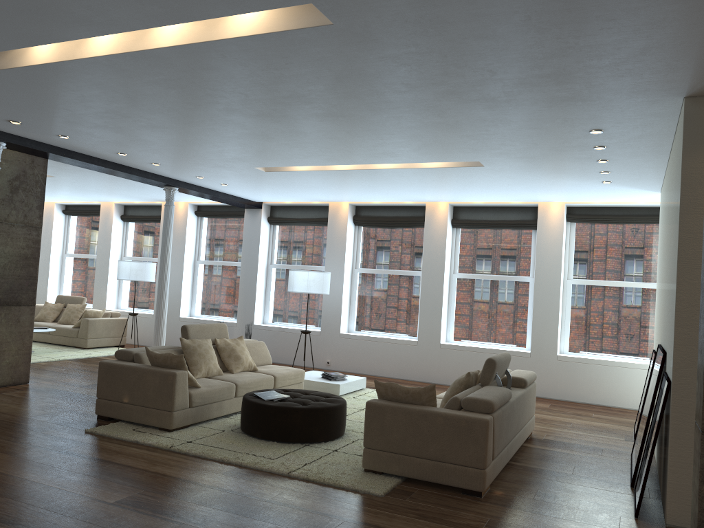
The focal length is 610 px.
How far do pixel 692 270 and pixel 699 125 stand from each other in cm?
102

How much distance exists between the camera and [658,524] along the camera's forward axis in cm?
422

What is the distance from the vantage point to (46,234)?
14.1 meters

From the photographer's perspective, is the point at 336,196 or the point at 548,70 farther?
the point at 336,196

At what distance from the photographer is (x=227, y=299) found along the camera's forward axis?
40.4 ft

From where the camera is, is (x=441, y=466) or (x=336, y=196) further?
(x=336, y=196)

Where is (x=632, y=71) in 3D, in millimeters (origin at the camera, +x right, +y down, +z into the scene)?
(1795, -1236, 3906)

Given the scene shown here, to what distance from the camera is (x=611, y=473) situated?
5426 mm

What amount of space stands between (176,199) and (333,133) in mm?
6833

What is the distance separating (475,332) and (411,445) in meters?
5.66

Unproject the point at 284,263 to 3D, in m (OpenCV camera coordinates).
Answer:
(-1.32, -0.01, 11.85)

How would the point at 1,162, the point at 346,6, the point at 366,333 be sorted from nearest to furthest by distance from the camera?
the point at 346,6, the point at 1,162, the point at 366,333

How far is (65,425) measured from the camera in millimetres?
5827

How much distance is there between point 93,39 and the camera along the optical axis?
4.30 m

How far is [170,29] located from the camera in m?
4.01

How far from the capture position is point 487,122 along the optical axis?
525cm

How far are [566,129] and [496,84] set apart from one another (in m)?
1.32

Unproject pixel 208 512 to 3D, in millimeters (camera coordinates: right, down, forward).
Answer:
(-918, 1592, 3905)

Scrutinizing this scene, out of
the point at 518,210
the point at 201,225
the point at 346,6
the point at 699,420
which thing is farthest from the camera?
the point at 201,225

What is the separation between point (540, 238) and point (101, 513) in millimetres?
7539

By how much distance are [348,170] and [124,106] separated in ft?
10.1

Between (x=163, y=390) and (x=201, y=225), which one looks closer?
(x=163, y=390)

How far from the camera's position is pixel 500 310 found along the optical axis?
395 inches
